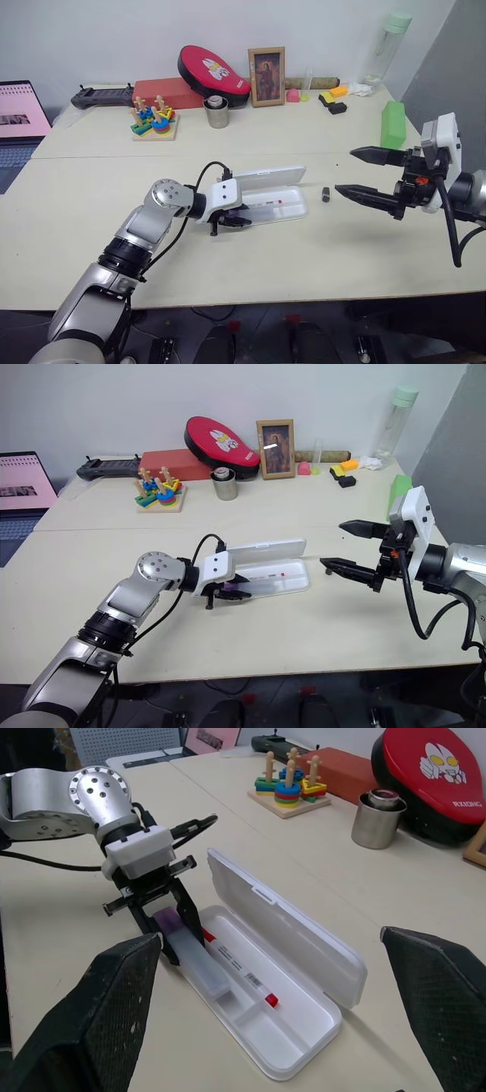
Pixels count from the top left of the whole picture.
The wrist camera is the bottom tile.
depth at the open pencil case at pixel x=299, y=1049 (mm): 281
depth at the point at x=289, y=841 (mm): 552
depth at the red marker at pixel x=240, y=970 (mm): 338
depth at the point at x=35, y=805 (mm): 278
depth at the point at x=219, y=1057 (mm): 279
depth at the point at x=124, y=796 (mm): 304
